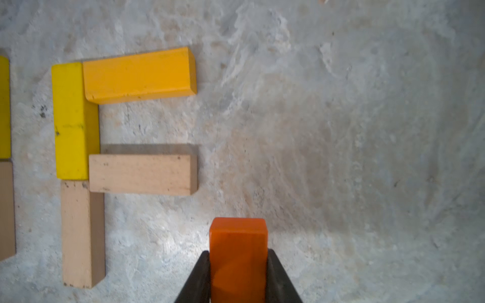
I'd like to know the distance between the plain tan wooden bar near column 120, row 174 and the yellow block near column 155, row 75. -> 80mm.
